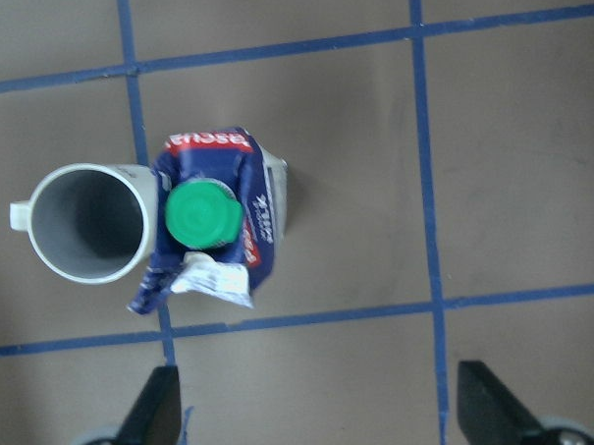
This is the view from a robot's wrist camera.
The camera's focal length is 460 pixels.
**Question:** What side-to-side motion aligns the claw with the cup? Roughly is fine.
**Answer:** 0.17 metres left

**Question:** how far in front of the tool tip is the cup, along the approach
Roughly is fine.
**Answer:** 0.23 metres

**Question:** To get the cup straight ahead of the gripper, up or down in its camera view?
**Answer:** up

